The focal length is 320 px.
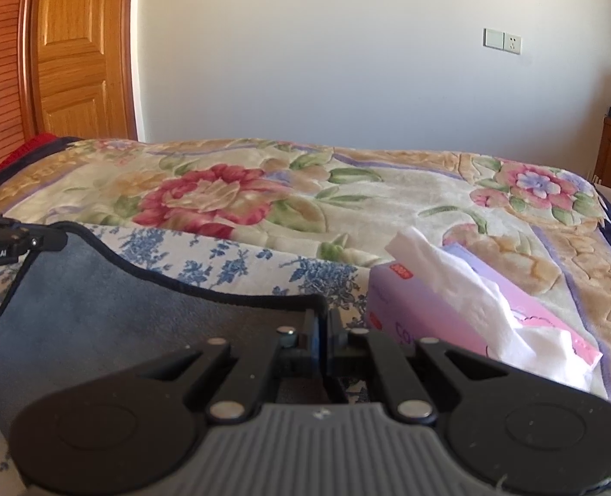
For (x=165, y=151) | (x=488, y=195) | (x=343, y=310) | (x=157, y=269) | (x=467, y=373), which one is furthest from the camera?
(x=165, y=151)

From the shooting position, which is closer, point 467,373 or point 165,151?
point 467,373

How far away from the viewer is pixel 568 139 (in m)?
1.022

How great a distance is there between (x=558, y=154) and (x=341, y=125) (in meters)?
1.043

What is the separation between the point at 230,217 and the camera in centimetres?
45.7

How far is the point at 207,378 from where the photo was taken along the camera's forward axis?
0.071 meters

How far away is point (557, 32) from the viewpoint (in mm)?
797

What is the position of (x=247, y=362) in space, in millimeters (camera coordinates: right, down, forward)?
(-15, 29, 77)

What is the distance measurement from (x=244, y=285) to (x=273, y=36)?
1380 millimetres

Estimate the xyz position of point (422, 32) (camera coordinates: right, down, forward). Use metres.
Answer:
(0.477, -0.898, 1.042)

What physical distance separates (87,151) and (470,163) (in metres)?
0.987

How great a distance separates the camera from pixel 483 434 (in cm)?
4.4

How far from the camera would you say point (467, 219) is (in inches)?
17.06

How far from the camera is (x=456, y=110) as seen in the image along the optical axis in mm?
1167

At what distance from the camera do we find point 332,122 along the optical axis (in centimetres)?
137.1

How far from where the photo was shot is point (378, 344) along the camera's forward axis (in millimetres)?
88

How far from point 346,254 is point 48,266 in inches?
11.35

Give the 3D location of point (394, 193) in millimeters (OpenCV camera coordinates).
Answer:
(148, -92, 514)

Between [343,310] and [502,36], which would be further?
[502,36]

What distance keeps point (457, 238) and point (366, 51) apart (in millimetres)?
1136

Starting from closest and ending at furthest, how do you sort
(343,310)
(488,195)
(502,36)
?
(343,310)
(488,195)
(502,36)

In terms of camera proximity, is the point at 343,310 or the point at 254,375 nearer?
the point at 254,375

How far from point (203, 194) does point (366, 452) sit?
1.775ft
